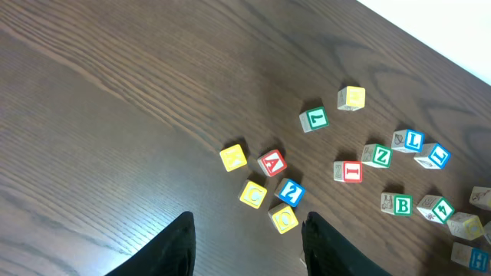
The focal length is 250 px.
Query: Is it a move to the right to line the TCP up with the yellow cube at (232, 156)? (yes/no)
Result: no
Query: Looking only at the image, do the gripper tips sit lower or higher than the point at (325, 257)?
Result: In the image, the gripper tips appear higher than the point at (325, 257).
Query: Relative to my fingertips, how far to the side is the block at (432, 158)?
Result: About 28.9 cm to the right, I think.
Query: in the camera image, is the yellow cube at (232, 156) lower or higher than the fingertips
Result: The yellow cube at (232, 156) is higher in the camera image.
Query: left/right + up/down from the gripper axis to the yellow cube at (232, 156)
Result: It's 2.0 cm to the left and 10.5 cm down.
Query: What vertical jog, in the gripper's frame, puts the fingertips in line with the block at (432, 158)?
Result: The up/down move of the end effector in its own frame that lines it up with the block at (432, 158) is 12.6 cm down.
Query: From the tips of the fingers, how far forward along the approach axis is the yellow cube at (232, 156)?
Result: The yellow cube at (232, 156): 23.2 cm.
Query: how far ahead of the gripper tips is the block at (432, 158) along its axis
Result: 26.3 cm forward.
